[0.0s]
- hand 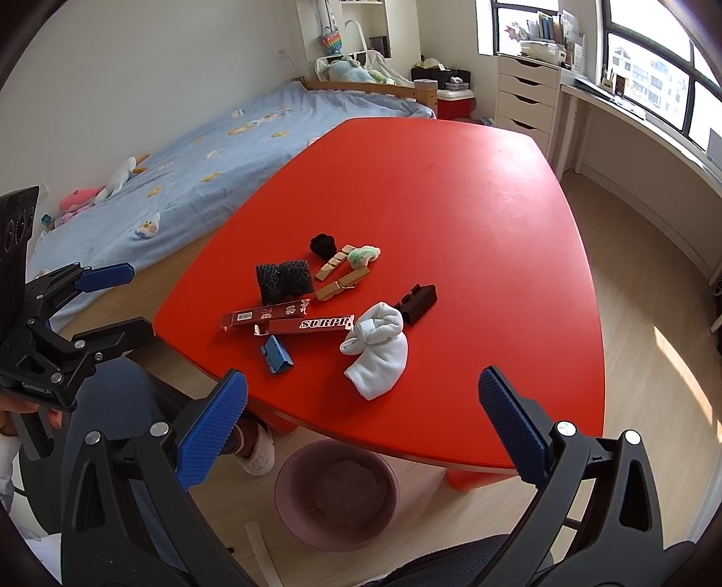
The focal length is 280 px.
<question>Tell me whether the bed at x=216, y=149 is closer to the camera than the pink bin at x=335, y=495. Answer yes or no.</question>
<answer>no</answer>
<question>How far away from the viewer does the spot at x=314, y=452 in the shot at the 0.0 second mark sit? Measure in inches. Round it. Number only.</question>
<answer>17</answer>
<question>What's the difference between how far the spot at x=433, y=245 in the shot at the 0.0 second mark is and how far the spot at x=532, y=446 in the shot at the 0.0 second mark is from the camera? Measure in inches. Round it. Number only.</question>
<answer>10</answer>
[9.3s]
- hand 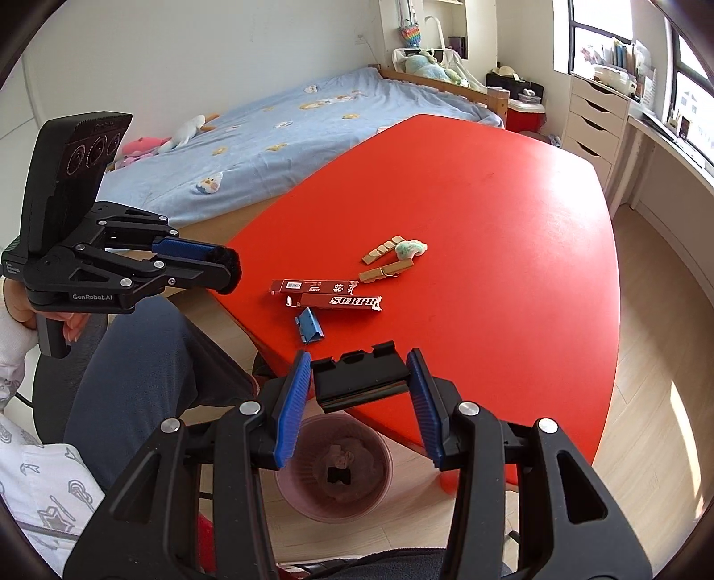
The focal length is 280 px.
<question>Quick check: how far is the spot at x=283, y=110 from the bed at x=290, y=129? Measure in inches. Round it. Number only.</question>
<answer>16</answer>
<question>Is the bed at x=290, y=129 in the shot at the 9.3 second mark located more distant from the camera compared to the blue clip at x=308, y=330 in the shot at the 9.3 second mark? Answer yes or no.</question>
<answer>yes</answer>
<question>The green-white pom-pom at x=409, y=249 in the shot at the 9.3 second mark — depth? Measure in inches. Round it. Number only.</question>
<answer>12</answer>
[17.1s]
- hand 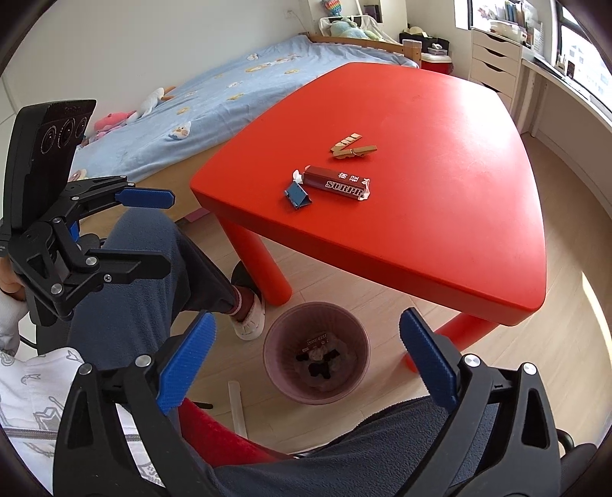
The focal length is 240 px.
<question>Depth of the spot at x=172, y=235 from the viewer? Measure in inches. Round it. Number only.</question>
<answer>12</answer>
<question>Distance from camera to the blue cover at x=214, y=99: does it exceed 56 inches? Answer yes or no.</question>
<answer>no</answer>
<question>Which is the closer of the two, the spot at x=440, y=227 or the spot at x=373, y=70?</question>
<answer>spot at x=440, y=227</answer>
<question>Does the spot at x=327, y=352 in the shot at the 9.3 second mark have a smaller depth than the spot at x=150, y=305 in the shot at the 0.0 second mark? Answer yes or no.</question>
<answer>yes</answer>
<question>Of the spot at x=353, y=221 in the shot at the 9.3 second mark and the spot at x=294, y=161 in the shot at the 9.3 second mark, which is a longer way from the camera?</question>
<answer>spot at x=294, y=161 in the shot at the 9.3 second mark</answer>
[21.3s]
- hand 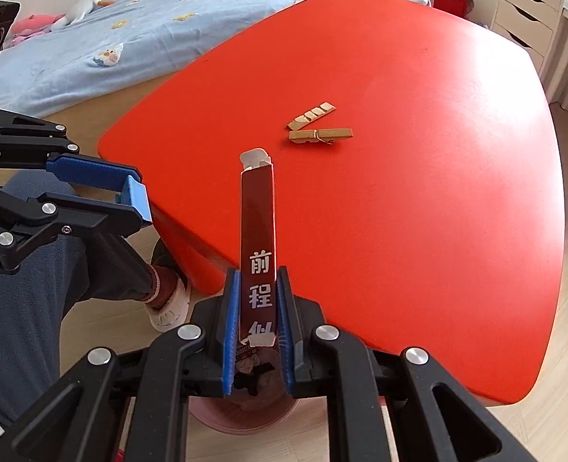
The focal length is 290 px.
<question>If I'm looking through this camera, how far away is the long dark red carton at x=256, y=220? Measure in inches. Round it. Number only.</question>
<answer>5</answer>
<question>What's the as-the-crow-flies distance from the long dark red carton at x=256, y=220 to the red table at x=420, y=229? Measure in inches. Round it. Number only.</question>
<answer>6</answer>
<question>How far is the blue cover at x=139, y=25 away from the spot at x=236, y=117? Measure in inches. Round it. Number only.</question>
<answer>30</answer>
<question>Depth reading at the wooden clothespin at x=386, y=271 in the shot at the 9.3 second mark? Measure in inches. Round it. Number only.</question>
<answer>11</answer>
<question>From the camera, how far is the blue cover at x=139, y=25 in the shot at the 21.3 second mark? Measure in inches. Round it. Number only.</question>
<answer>27</answer>
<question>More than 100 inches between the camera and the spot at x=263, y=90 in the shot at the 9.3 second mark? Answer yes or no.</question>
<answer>no</answer>
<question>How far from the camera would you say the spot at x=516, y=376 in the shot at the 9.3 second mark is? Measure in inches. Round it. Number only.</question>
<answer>8</answer>
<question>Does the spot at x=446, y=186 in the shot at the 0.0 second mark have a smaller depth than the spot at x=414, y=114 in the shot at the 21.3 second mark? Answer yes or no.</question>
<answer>no</answer>
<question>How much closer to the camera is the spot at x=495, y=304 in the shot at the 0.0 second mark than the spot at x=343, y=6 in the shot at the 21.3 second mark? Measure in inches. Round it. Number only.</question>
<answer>9</answer>
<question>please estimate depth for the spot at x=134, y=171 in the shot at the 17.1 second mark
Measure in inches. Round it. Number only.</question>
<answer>23</answer>
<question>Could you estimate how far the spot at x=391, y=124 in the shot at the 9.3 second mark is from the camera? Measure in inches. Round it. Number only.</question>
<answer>29</answer>
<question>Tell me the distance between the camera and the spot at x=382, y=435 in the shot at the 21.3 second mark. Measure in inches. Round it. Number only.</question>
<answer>2</answer>
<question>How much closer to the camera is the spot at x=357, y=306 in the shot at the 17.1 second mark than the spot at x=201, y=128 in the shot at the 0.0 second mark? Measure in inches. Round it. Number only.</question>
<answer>21</answer>
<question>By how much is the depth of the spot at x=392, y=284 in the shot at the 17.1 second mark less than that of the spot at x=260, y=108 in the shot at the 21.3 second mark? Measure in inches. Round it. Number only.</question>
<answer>3</answer>
